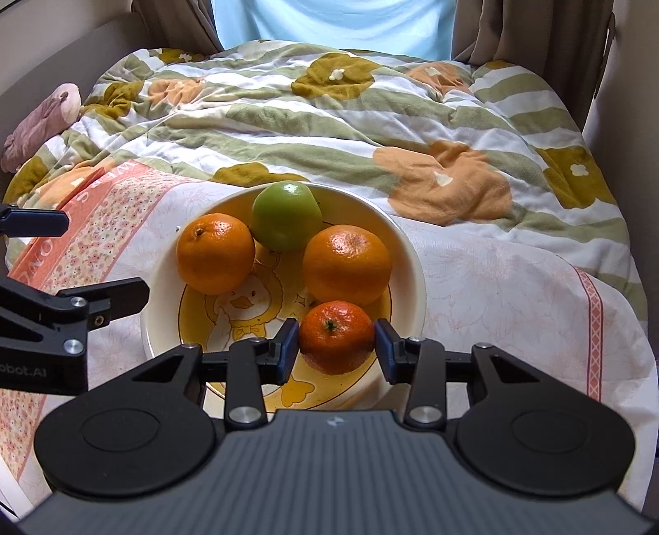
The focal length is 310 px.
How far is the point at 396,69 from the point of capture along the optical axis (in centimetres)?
84.3

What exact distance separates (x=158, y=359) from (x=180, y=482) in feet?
0.167

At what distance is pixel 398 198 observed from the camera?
20.61 inches

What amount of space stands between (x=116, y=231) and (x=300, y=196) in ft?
0.755

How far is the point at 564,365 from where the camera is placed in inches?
6.92

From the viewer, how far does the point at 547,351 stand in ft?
0.606

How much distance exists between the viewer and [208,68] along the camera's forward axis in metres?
1.001

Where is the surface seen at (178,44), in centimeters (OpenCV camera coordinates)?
(-78.3, -106.1, 113.5)

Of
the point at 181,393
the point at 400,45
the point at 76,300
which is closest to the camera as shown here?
the point at 181,393

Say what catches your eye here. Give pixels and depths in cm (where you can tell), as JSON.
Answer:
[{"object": "small mandarin", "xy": [335, 329], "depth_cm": 12.6}, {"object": "plush toy", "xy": [41, 119]}, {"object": "cream bowl", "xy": [416, 263], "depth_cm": 20.0}, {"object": "rumpled striped duvet", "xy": [329, 123], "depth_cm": 66.5}, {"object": "green apple", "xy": [286, 216], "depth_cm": 21.5}]

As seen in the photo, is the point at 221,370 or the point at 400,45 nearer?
the point at 221,370

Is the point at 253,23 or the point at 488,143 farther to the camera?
the point at 253,23

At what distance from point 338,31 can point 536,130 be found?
0.953m

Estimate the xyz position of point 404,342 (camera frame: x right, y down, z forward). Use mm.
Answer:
(25, 32, 105)

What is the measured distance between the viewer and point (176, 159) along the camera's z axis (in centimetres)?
67.9

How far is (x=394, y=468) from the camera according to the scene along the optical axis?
0.139ft

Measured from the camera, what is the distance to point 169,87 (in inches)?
33.50

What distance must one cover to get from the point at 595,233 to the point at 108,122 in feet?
4.441
